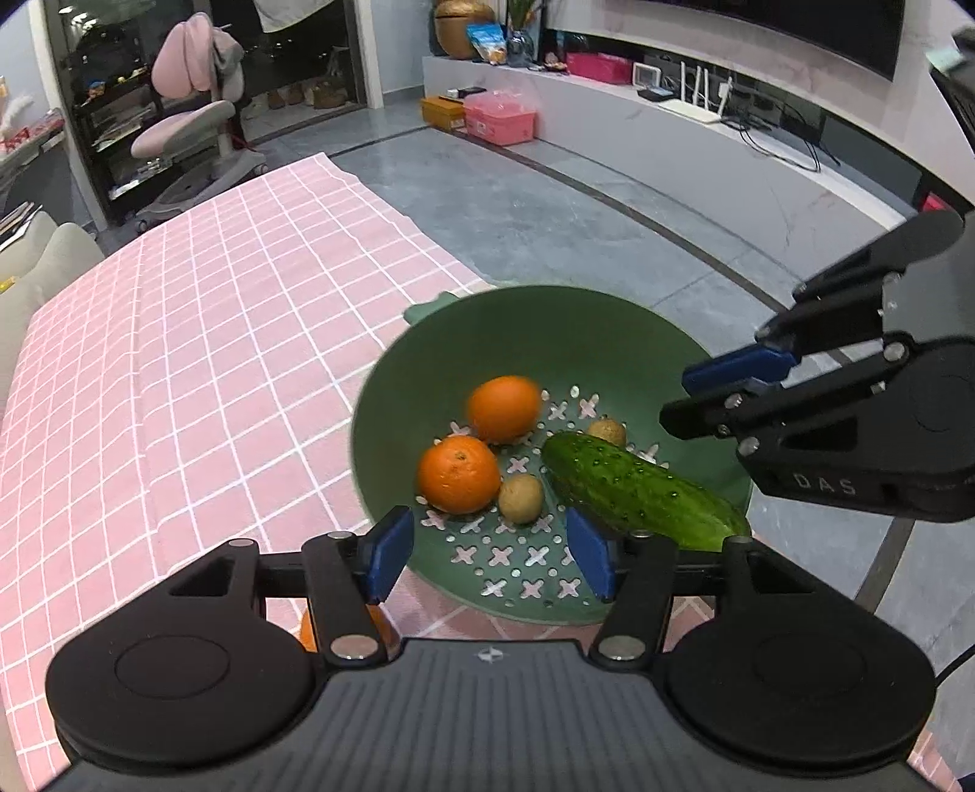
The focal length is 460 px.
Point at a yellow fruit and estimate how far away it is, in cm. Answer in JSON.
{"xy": [519, 499], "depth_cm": 24.7}
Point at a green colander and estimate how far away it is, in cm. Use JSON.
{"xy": [601, 356], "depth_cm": 28.5}
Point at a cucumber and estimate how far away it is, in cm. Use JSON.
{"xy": [594, 474], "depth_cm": 20.8}
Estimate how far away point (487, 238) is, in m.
1.188
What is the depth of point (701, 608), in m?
0.222
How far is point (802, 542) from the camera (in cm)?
63.8
